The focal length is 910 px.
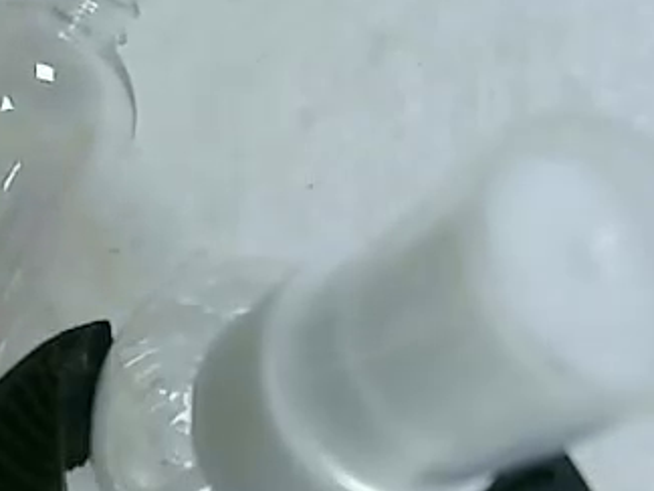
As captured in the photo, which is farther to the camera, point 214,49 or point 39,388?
point 214,49

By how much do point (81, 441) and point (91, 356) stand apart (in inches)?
0.52

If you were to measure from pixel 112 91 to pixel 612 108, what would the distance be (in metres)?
0.114

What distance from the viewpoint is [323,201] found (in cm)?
20.2

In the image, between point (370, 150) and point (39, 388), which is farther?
point (370, 150)

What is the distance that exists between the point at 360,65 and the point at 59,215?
0.075 m

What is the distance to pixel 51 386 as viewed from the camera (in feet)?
0.388

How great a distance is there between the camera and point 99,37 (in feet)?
0.663

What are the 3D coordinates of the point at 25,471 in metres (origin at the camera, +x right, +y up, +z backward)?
(-0.035, -0.026, -0.103)

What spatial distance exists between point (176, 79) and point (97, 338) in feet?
0.288

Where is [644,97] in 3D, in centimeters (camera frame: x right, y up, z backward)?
(7.3, 3.4, -21.5)

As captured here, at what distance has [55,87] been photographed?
0.650 ft

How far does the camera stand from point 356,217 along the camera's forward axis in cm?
20.2

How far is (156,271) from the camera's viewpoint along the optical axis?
0.638 ft

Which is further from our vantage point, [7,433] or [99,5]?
[99,5]

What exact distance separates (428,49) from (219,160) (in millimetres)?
55

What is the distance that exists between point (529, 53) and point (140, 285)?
10.4 centimetres

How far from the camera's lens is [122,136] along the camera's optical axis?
0.199 m

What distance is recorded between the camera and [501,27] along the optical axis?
21.4 centimetres

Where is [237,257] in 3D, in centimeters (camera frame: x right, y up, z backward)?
(-2.0, -0.3, -19.7)

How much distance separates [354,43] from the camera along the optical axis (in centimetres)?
20.9
